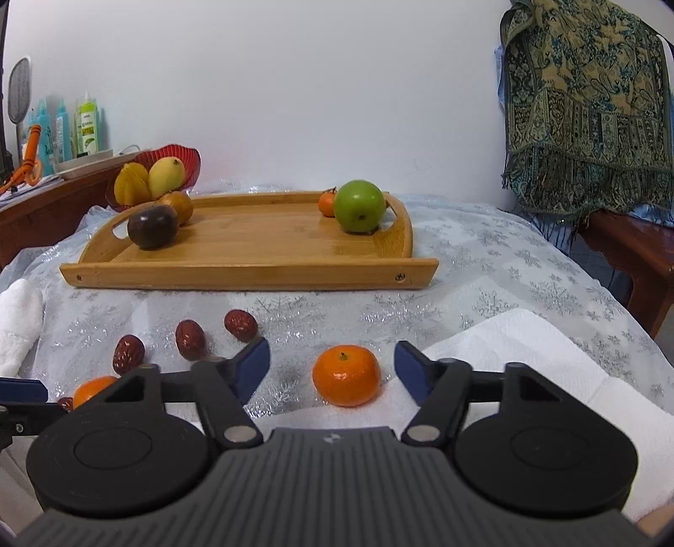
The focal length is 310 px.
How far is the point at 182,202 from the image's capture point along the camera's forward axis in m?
0.370

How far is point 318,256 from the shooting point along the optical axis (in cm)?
29.4

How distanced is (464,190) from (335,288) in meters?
0.589

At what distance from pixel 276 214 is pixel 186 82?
1.837 ft

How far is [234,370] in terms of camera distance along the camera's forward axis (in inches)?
3.74

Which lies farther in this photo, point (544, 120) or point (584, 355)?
point (544, 120)

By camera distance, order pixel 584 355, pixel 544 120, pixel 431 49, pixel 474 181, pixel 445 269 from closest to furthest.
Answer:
pixel 584 355 → pixel 445 269 → pixel 544 120 → pixel 431 49 → pixel 474 181

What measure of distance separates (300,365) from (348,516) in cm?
15.3

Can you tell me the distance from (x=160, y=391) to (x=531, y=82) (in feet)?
2.654

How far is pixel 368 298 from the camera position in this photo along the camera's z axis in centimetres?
24.4

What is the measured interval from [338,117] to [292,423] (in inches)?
26.45

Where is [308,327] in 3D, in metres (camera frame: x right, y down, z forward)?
(-0.018, 0.041, 0.217)

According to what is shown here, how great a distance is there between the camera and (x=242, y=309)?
0.774 ft

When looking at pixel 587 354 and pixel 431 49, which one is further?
pixel 431 49

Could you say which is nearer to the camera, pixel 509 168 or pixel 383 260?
pixel 383 260

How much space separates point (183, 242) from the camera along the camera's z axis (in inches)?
13.10

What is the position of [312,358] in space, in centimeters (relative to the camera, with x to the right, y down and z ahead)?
(-1.4, 5.6, 19.1)

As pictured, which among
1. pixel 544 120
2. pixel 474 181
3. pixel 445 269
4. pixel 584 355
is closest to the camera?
pixel 584 355

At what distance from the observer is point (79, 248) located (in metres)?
0.362

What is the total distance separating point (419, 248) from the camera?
329 mm

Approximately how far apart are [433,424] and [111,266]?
0.294 m

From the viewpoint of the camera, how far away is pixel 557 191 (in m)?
0.529

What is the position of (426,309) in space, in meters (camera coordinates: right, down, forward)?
(0.069, 0.031, 0.229)
